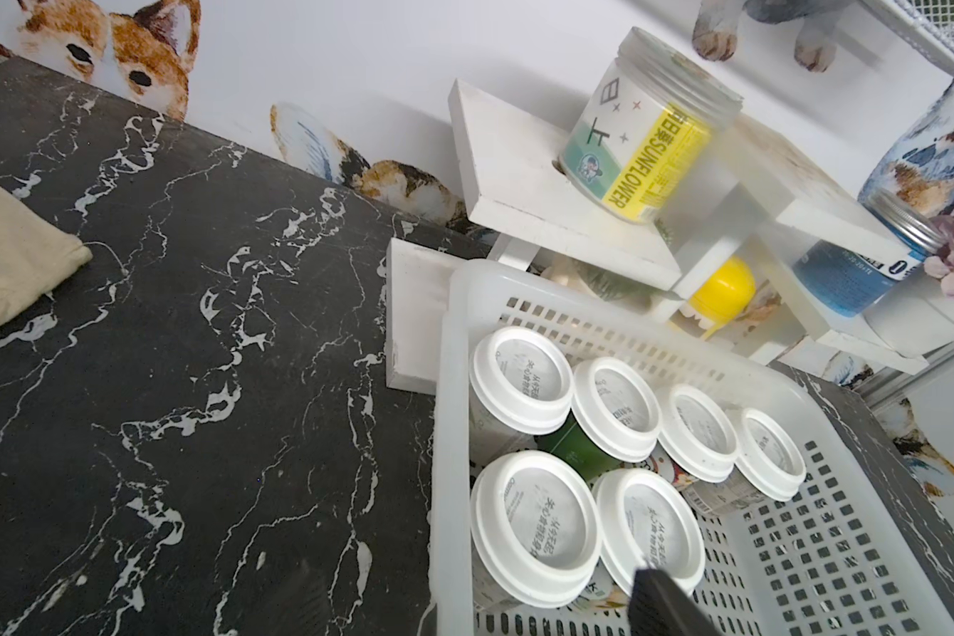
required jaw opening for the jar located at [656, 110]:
7 centimetres
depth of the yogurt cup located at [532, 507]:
24 centimetres
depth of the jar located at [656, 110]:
28 centimetres
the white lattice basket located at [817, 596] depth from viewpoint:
35 centimetres
